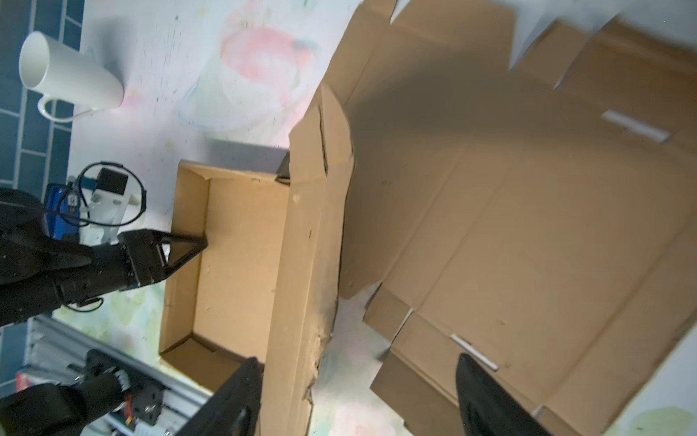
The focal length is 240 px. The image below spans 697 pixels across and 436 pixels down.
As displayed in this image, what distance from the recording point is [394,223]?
1.029ft

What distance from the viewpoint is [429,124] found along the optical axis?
0.993 feet

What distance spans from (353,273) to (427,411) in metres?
0.17

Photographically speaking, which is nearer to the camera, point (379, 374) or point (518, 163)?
point (518, 163)

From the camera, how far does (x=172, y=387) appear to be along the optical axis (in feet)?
1.39

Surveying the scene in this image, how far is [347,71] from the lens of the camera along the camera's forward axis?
334 mm

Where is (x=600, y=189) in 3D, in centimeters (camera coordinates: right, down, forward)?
(25.4, -3.8, 25.3)

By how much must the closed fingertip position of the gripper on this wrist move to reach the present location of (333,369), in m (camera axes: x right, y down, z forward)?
(-0.028, 0.131, 0.243)

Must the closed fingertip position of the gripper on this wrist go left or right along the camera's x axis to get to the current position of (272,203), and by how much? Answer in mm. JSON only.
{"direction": "left", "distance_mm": 122}

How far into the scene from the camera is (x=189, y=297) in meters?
0.40

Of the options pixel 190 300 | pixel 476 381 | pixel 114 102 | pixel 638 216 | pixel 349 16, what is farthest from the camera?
pixel 114 102

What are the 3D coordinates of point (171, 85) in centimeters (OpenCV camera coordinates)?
(-32.1, -23.5, 43.1)

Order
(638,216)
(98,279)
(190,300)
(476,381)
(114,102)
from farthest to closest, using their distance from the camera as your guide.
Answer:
(114,102)
(190,300)
(98,279)
(638,216)
(476,381)

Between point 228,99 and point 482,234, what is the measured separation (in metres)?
0.42

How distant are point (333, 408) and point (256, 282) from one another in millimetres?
198

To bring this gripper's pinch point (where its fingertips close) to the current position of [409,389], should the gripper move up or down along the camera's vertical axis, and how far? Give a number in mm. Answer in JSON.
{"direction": "down", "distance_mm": 130}

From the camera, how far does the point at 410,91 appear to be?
309 millimetres

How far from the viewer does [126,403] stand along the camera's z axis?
437 millimetres

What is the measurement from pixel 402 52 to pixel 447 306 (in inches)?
11.89

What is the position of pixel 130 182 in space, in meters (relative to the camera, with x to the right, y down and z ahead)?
(-0.295, -0.056, 0.322)

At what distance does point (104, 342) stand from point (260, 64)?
1.868 ft

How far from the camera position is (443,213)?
297mm

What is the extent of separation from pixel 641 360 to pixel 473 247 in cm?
18.3

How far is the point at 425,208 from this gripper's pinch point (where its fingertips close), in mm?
238

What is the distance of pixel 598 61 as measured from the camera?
24.7 centimetres

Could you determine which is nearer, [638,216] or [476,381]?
[476,381]

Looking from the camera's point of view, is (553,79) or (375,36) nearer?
(553,79)
